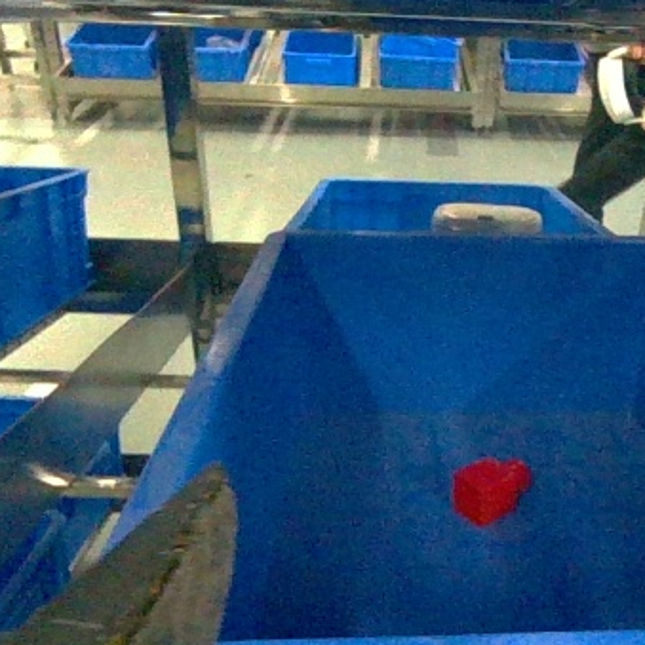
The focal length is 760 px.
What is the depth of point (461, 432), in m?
0.678
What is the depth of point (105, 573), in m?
0.076
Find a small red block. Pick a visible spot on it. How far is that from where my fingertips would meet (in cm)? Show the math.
Where the fingertips would meet: pixel (491, 490), depth ≈ 10.1 cm
Small red block: pixel (489, 489), depth ≈ 54.7 cm
Forward = object depth - fingertip depth = 54.7 - 10.1 = 44.6 cm
Right of the fingertips ≈ 3.9 cm
Down from the fingertips ≈ 10.1 cm
Total distance = √(forward² + right² + down²) = √(44.6² + 3.9² + 10.1²) = 45.9 cm
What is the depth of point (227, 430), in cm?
37.8
